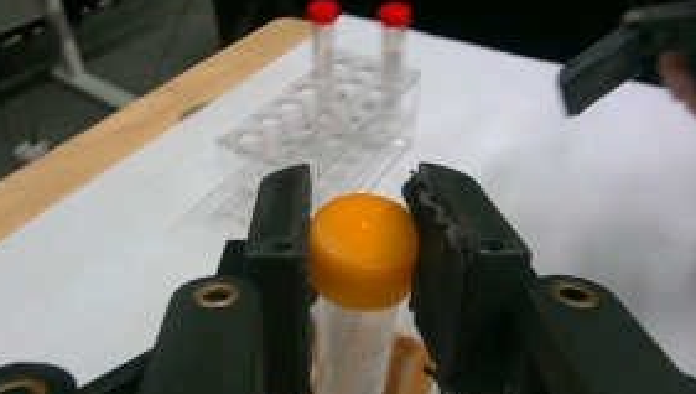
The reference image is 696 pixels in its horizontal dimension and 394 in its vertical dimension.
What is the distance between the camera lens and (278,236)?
7.6cm

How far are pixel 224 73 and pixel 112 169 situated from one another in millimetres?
218

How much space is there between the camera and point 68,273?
0.361 m

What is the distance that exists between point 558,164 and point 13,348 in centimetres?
42.2

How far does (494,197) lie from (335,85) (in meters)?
0.151

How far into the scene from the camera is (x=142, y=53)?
194.4 cm

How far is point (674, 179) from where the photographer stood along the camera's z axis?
443 millimetres

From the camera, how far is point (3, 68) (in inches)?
73.51

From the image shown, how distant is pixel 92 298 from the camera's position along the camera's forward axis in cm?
34.6

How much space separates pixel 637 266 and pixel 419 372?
0.182 m

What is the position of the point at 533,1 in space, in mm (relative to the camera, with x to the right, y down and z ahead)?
(315, -335, 937)

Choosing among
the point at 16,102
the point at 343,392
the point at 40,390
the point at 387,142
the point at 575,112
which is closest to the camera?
the point at 40,390

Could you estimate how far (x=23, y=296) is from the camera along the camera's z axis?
1.134ft

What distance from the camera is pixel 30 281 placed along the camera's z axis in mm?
355

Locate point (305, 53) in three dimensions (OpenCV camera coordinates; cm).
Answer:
(-5.0, -16.5, 61.7)

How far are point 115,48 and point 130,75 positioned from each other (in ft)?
0.850

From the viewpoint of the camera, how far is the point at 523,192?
1.414 ft

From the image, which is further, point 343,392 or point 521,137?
point 521,137

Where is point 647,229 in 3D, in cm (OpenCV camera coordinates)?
(21.5, 2.3, 40.1)

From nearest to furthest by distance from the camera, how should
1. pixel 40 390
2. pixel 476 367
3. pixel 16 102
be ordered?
pixel 40 390 < pixel 476 367 < pixel 16 102

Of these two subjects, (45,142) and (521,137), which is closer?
(521,137)

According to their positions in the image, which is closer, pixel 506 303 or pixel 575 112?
pixel 506 303

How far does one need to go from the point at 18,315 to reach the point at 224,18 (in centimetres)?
141.1
